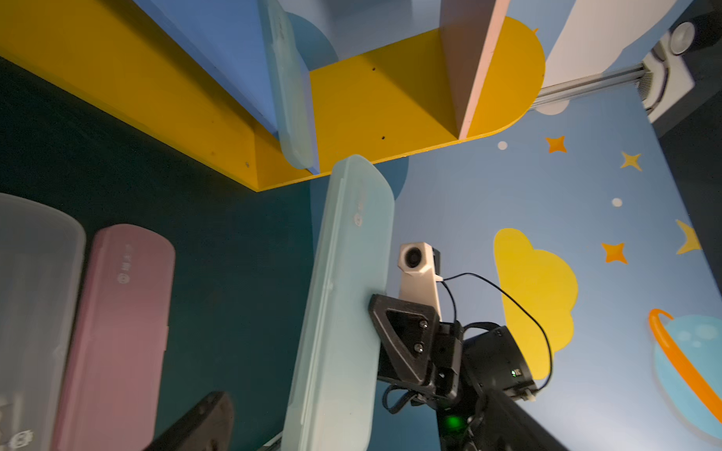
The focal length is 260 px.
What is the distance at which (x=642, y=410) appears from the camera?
564 mm

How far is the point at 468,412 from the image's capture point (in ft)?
0.930

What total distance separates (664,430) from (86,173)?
1.080m

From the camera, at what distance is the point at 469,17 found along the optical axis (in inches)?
12.34

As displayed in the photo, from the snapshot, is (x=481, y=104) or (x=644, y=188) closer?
(x=481, y=104)

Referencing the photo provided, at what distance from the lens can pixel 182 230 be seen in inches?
13.80

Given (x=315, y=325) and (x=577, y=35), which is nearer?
(x=315, y=325)

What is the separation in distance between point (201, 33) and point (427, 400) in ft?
1.207

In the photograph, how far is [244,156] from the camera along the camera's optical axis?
499 mm

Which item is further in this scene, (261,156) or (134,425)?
(261,156)

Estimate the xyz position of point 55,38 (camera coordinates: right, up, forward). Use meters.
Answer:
(-0.278, 0.159, 0.249)

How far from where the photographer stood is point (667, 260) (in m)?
0.631

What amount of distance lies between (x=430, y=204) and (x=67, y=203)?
73.1cm

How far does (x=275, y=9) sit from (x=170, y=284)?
0.357 metres

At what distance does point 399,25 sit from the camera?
575mm

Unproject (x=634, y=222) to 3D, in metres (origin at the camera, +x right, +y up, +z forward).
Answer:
(0.683, 0.006, 0.667)

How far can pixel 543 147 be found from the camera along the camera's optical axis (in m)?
0.763

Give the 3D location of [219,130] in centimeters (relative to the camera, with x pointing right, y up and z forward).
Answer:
(-23.5, 14.4, 44.4)

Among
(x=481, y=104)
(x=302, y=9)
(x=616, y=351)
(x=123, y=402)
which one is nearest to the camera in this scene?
(x=123, y=402)

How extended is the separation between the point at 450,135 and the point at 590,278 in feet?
1.760

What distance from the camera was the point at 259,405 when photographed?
441mm

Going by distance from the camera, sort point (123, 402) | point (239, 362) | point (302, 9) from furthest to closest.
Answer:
point (302, 9), point (239, 362), point (123, 402)

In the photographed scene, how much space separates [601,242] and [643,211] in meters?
0.121
